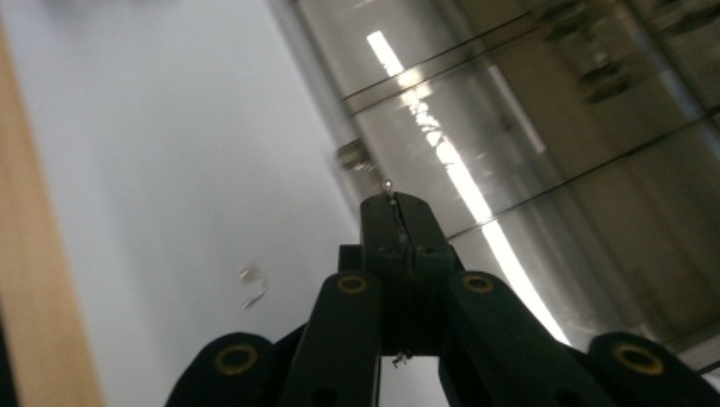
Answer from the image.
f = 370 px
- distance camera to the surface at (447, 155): 17 cm.
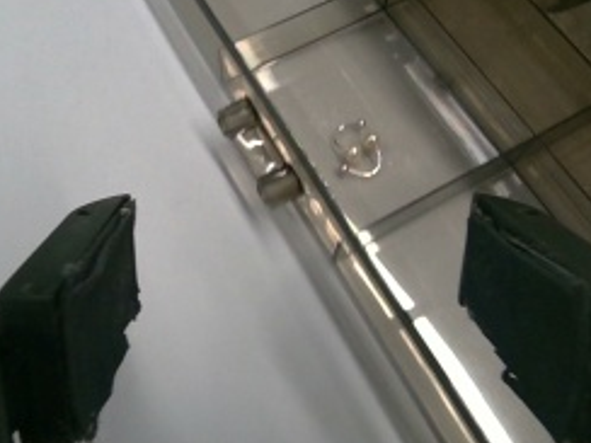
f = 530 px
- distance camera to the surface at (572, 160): 18 cm.
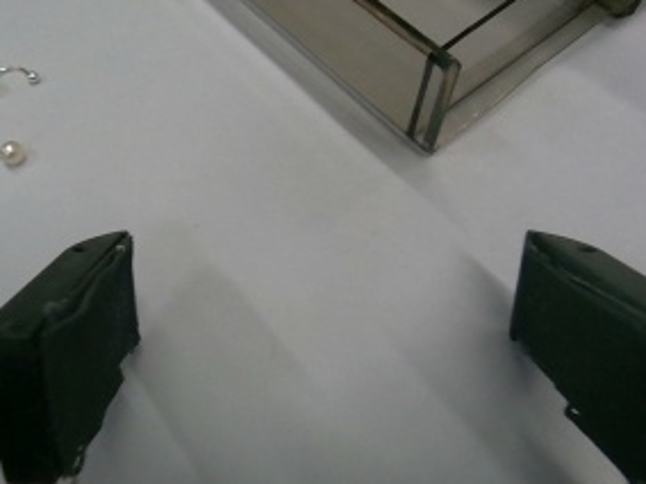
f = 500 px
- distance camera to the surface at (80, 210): 12 cm.
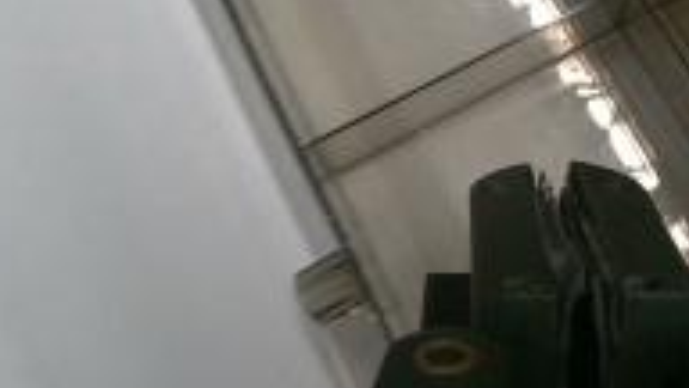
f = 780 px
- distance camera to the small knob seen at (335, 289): 13 cm.
